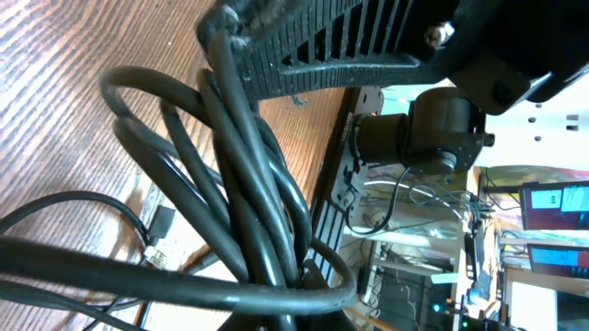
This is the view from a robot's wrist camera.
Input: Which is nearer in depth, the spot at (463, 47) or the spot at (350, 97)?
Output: spot at (463, 47)
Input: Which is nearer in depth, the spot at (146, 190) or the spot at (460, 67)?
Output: spot at (460, 67)
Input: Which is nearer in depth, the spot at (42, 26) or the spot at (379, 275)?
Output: spot at (42, 26)
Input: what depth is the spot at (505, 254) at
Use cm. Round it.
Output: 214
